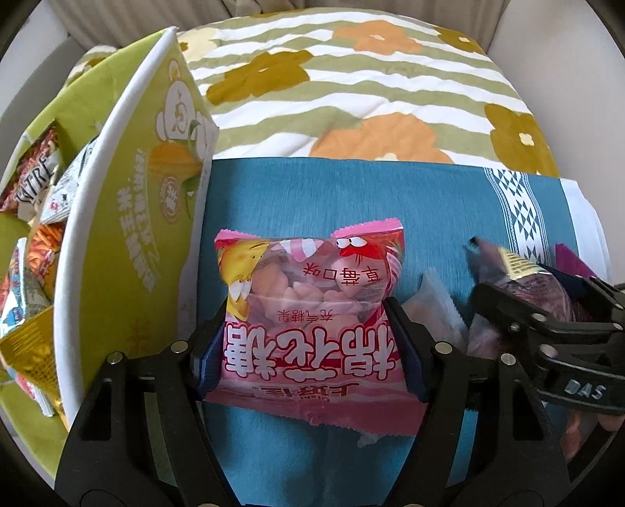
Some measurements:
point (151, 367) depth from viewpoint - 0.061 m
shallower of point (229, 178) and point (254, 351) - point (254, 351)
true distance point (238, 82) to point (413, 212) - 0.531 m
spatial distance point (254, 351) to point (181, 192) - 0.095 m
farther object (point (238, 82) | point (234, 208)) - point (238, 82)
